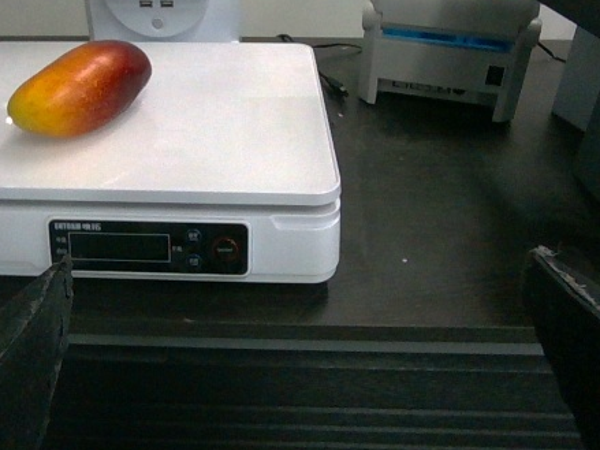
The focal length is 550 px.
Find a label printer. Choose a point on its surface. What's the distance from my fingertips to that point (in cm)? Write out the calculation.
Where the fingertips would meet: pixel (287, 278), depth ~ 10.1 cm
Label printer: pixel (451, 19), depth ~ 58.5 cm
Forward = object depth - fingertip depth = 58.5 - 10.1 = 48.4 cm
Right of the fingertips ~ 21.8 cm
Down from the fingertips ~ -16.6 cm
Straight-line distance = sqrt(forward**2 + right**2 + down**2) = sqrt(48.4**2 + 21.8**2 + (-16.6)**2) = 55.6 cm
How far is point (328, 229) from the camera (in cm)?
36.5
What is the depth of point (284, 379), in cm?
39.9
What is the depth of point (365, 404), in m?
0.410
